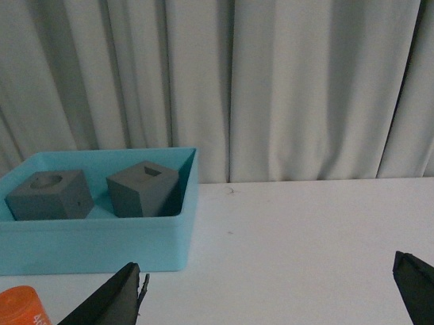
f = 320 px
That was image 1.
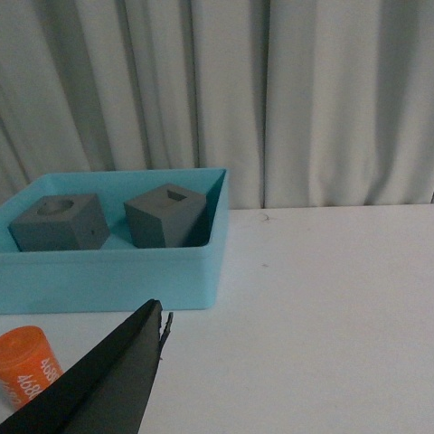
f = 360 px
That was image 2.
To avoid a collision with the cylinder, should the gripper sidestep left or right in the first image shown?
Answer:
Right
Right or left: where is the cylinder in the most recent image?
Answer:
Left
